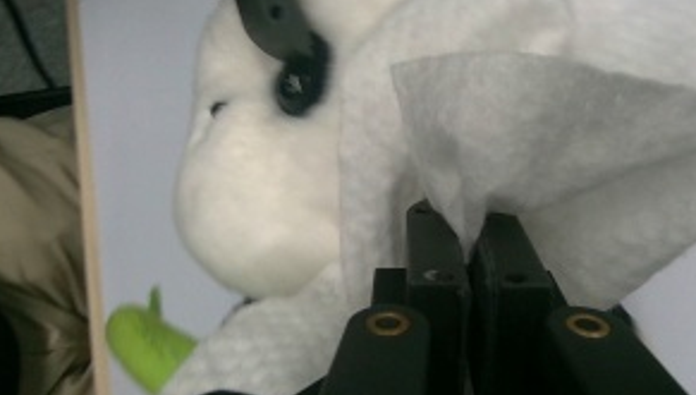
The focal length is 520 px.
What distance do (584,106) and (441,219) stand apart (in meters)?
0.034

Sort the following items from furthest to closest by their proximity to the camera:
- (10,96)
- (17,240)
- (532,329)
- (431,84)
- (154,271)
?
(10,96), (17,240), (154,271), (431,84), (532,329)

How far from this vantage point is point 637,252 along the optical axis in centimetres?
10.3

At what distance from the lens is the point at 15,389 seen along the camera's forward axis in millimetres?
339

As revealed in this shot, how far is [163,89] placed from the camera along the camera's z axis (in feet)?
0.938

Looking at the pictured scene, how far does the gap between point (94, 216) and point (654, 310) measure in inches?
11.05

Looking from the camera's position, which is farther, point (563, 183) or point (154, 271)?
point (154, 271)

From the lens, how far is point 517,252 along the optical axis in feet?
0.269

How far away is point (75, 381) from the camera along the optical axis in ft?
1.201

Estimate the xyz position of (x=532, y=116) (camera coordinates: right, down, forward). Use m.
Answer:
(0.033, -0.015, 0.090)

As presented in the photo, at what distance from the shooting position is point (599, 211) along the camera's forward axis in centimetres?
10.3

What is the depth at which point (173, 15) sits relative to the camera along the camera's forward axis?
0.983 ft

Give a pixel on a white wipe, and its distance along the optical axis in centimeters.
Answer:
(580, 166), 9.4 centimeters

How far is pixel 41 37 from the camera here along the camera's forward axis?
3.593 ft

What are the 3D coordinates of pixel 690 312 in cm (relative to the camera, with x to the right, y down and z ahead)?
(17.1, 5.8, 24.2)

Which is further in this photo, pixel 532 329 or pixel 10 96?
pixel 10 96

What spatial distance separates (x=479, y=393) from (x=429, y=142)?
1.80 inches

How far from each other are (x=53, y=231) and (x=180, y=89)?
151mm
